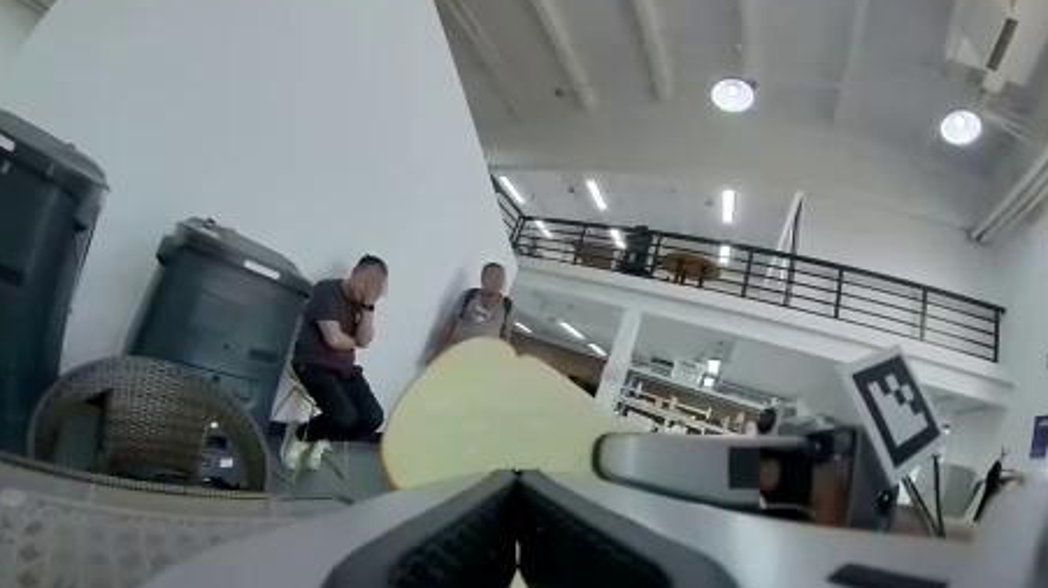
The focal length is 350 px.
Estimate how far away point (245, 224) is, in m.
1.601
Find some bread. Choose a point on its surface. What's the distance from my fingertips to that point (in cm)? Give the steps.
Where the fingertips would meet: pixel (526, 463), depth ≈ 11.0 cm
Bread: pixel (468, 405), depth ≈ 17.4 cm
Ahead = object depth - fingertip depth = 17.4 - 11.0 = 6.4 cm
Right of the fingertips ≈ -2.5 cm
Down from the fingertips ≈ -0.1 cm
Distance = √(ahead² + right² + down²) = √(6.4² + (-2.5)² + (-0.1)²) = 6.9 cm
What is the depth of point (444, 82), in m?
2.437
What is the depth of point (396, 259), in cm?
249.6
